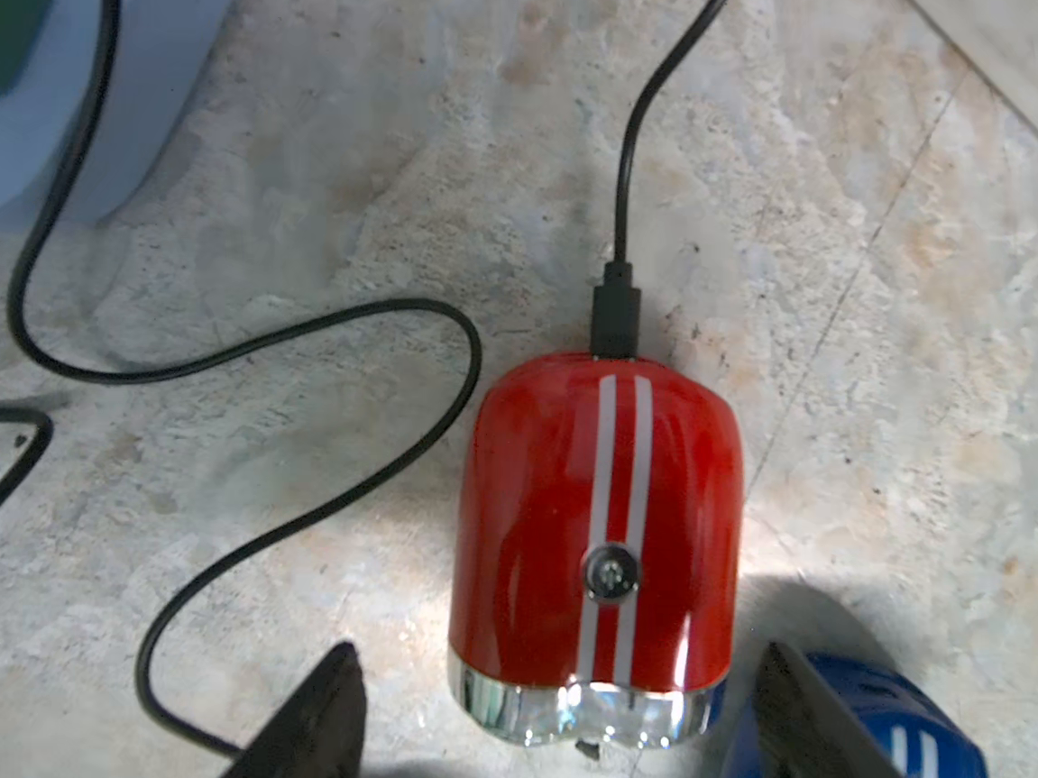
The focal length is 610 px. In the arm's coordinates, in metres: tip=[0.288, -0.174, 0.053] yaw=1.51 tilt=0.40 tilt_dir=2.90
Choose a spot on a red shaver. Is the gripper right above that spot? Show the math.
Red shaver: pixel (594, 518)
Going straight down, the gripper lands at: (558, 642)
Gap right in the picture ≈ 0.007 m
Gap up in the picture ≈ 0.018 m
Picture right, in the arm's axes = (cos(yaw), sin(yaw)) = (cos(1.51), sin(1.51)) = (0.061, 0.998)
Picture up, in the arm's axes = (-sin(yaw), cos(yaw)) = (-0.998, 0.061)
Move = gap right × picture right + gap up × picture up = 0.007 × (0.061, 0.998) + 0.018 × (-0.998, 0.061) = (-0.018, 0.008) m
Target = tip + move = (0.288, -0.174) + (-0.018, 0.008) = (0.270, -0.166) m
Distance to move = √((-0.018)² + 0.008²) = 0.01970 m
Lined up (within 0.02 m)? 0.01970 < 0.02, so yes
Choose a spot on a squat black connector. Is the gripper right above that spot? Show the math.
Squat black connector: pixel (616, 316)
Going straight down, the gripper lands at: (558, 642)
Gap right in the picture ≈ 0.013 m
Gap up in the picture ≈ 0.049 m
Picture right, in the arm's axes = (cos(yaw), sin(yaw)) = (cos(1.51), sin(1.51)) = (0.061, 0.998)
Picture up, in the arm's axes = (-sin(yaw), cos(yaw)) = (-0.998, 0.061)
Move = gap right × picture right + gap up × picture up = 0.013 × (0.061, 0.998) + 0.049 × (-0.998, 0.061) = (-0.048, 0.016) m
Target = tip + move = (0.288, -0.174) + (-0.048, 0.016) = (0.240, -0.158) m
Distance to move = √((-0.048)² + 0.016²) = 0.051 m
Lined up (within 0.02 m)? 0.051 ≥ 0.02, so no
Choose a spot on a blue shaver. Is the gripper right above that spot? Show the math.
Blue shaver: pixel (950, 764)
Going straight down, the gripper lands at: (558, 642)
Gap right in the picture ≈ 0.081 m
Gap up in the picture ≈ -0.036 m
Picture right, in the arm's axes = (cos(yaw), sin(yaw)) = (cos(1.51), sin(1.51)) = (0.061, 0.998)
Picture up, in the arm's axes = (-sin(yaw), cos(yaw)) = (-0.998, 0.061)
Move = gap right × picture right + gap up × picture up = 0.081 × (0.061, 0.998) + (-0.036) × (-0.998, 0.061) = (0.041, 0.079) m
Target = tip + move = (0.288, -0.174) + (0.041, 0.079) = (0.329, -0.095) m
Distance to move = √(0.041² + 0.079²) = 0.089 m
Lined up (within 0.02 m)? 0.089 ≥ 0.02, so no
